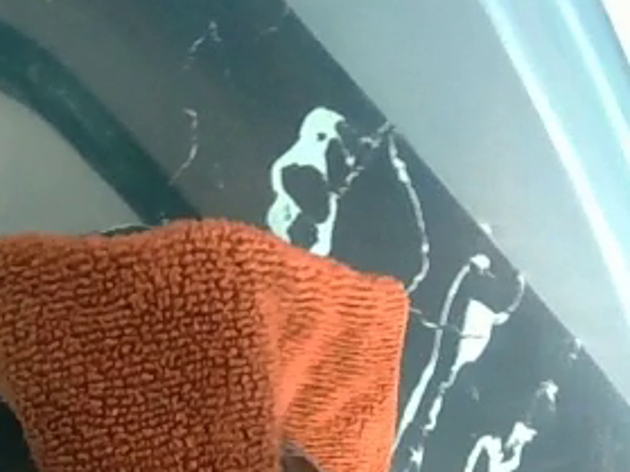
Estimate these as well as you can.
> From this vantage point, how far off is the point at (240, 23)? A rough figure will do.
20cm
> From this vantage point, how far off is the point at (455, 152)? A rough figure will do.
25cm
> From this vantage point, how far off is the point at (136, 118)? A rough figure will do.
18cm
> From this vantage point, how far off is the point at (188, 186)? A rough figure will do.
19cm
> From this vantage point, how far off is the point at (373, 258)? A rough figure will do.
23cm
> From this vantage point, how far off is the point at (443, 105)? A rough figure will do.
25cm
